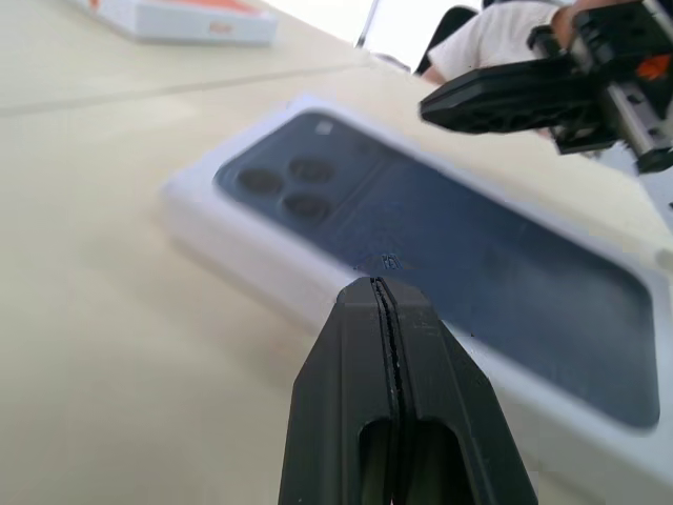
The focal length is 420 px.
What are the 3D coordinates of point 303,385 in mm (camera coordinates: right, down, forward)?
(-5, 21, 66)

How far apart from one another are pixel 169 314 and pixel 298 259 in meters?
0.05

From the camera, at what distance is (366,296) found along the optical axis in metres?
0.08

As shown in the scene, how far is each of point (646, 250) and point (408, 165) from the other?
301 millimetres

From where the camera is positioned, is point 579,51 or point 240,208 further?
point 579,51

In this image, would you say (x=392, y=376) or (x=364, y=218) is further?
(x=364, y=218)

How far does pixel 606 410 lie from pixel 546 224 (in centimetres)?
11.0

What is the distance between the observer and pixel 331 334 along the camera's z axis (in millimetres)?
74

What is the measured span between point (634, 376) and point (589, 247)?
0.267 feet

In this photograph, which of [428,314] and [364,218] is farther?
[364,218]

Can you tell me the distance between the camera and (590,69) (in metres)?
0.19

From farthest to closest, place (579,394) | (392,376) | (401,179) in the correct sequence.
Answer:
(401,179)
(579,394)
(392,376)

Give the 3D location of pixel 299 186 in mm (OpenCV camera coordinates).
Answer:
(-14, -25, 155)

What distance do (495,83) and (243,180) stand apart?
0.13m

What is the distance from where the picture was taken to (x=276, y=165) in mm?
161

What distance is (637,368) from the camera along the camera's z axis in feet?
0.44

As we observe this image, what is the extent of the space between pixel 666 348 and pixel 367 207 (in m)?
0.12

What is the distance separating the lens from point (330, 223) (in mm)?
144

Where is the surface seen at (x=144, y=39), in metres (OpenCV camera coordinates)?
(-0.159, -0.178, 0.340)

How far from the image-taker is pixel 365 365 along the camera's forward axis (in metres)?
0.06

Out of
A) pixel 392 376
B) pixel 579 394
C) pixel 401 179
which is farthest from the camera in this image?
pixel 401 179

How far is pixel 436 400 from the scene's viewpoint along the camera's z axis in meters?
0.06

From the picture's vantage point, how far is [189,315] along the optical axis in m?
0.14
